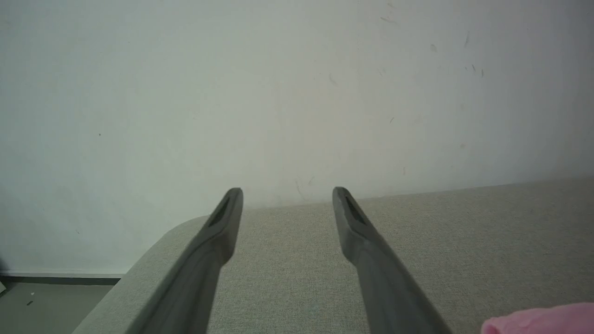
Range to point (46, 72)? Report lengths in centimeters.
52.8
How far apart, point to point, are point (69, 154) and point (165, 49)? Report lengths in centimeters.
44.8
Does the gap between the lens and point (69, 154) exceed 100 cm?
no
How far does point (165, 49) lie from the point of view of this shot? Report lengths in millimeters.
485
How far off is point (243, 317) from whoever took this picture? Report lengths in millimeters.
253
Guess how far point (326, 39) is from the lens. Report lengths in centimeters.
44.7
